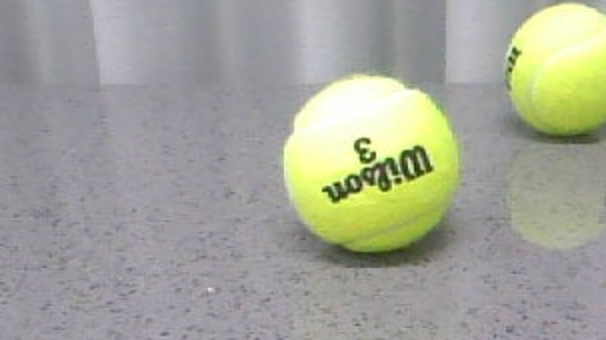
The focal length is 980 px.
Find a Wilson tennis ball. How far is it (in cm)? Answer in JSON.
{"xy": [371, 163], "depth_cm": 35.9}
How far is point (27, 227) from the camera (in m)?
0.433
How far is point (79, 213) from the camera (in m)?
0.447
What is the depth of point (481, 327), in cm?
33.6
